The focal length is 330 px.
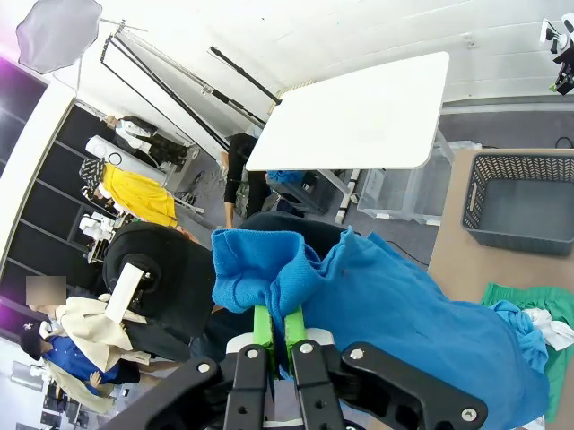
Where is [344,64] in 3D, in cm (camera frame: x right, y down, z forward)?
(42.7, -113.1, 218.1)

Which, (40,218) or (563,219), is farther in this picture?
(40,218)

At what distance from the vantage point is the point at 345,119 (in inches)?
56.18

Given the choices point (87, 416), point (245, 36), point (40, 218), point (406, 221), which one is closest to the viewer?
point (406, 221)

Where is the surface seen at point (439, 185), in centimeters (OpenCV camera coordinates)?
(96.8, -20.7, 190.3)

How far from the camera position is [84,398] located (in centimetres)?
187.5

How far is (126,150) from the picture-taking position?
5902mm

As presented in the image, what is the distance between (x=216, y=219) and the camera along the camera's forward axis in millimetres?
3976

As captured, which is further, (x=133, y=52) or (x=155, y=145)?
(x=155, y=145)

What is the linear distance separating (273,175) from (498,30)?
1.93 m

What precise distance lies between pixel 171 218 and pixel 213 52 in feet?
4.44

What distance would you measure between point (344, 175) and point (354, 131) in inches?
49.35

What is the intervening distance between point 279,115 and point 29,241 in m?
6.21

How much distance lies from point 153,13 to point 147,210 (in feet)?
5.76

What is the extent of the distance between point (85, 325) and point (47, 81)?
5.80 meters

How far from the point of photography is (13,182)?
4.67m

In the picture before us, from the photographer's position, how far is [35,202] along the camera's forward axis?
203.11 inches

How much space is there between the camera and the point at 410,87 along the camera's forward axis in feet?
3.98

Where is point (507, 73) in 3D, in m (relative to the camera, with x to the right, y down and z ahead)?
(1.334, -0.876, 1.499)

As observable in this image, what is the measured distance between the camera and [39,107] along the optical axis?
4844mm

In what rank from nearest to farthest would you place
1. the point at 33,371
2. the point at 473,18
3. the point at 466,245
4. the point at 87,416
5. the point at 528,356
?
the point at 528,356 < the point at 466,245 < the point at 473,18 < the point at 33,371 < the point at 87,416

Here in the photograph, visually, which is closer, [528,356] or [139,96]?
[528,356]

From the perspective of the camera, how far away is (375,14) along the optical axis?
1.60 metres
